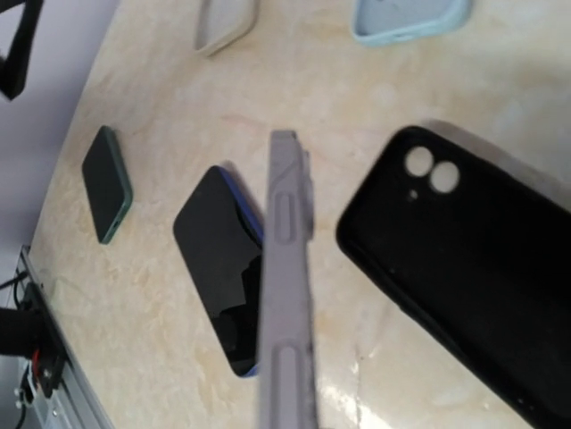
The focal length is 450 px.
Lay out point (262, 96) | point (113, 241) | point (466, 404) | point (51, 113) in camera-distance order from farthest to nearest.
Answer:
point (51, 113)
point (113, 241)
point (262, 96)
point (466, 404)

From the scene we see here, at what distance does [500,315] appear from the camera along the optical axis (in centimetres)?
18.0

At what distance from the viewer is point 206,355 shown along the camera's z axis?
311 mm

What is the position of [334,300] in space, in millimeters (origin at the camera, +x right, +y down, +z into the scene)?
(29, 47, 246)

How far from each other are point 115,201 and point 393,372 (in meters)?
0.342

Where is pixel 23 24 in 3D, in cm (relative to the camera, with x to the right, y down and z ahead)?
(-16.3, -12.0, 25.3)

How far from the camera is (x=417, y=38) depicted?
24.6cm

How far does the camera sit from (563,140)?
0.178 meters

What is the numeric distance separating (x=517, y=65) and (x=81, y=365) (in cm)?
47.9

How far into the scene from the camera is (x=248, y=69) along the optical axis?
35.5 cm

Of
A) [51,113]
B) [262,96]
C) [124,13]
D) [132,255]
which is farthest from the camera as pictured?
[51,113]

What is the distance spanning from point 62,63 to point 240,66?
44.9 cm

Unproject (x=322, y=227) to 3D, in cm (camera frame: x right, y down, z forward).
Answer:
(2.4, 0.7, 26.4)

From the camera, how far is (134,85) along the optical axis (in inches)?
20.21

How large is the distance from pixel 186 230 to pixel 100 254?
0.179 metres

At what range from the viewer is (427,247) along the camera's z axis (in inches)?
8.32

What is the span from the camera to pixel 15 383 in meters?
0.608

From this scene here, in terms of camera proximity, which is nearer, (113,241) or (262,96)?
(262,96)

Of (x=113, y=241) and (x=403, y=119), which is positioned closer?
(x=403, y=119)

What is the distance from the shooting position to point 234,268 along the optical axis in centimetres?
29.8

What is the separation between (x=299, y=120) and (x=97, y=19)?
1.793ft

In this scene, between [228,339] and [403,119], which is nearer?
[403,119]

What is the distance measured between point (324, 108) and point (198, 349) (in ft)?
0.623
